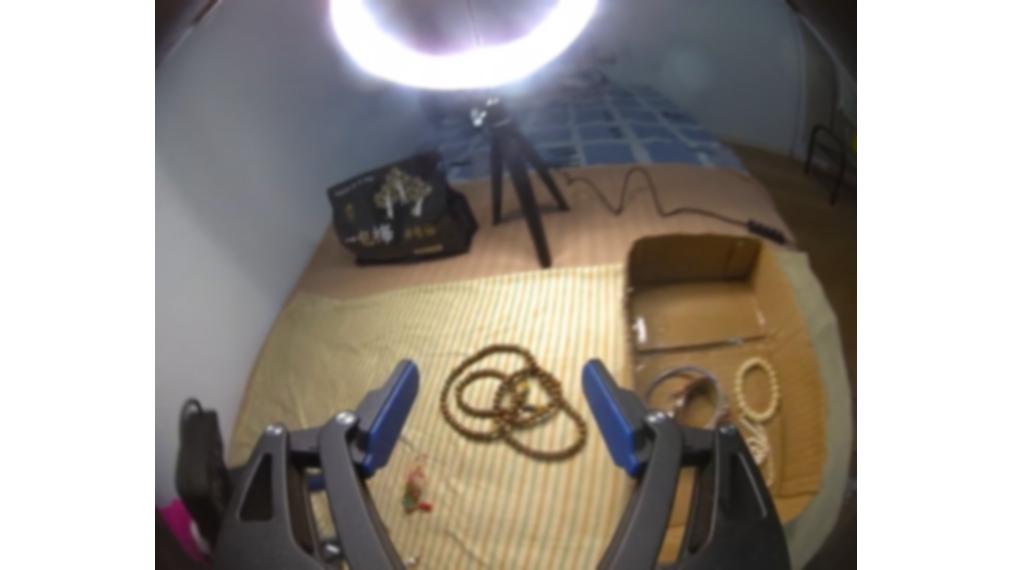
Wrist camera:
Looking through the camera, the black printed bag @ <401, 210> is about 36.1 centimeters away.
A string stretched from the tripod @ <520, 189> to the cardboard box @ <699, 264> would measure 21.6 centimeters.
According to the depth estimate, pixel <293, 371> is 33.2 centimeters from the camera.
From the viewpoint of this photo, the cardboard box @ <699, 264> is 22.5 centimeters away.
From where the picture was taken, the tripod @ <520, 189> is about 29.3 centimeters away.
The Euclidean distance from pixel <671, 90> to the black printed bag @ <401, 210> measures 154.3 centimeters.
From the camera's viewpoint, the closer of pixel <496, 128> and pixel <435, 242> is pixel <496, 128>.
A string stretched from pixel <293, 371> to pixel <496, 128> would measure 46.0 centimeters.
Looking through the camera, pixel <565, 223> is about 37.0 centimeters away.
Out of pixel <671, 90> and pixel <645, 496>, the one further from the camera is pixel <671, 90>.
